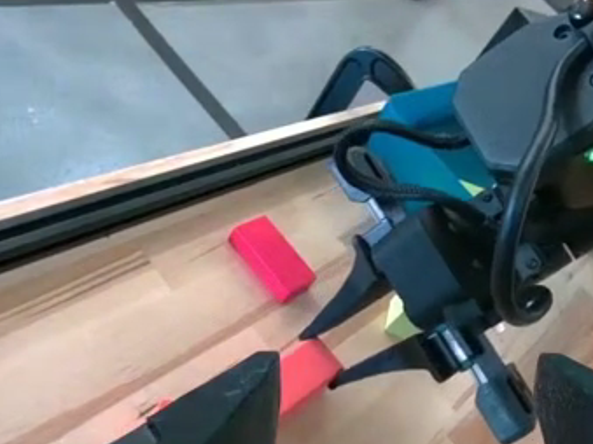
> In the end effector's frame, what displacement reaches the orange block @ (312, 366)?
left by 4.4 cm, then down by 10.8 cm, then forward by 20.7 cm
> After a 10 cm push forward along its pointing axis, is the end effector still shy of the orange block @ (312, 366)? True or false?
true
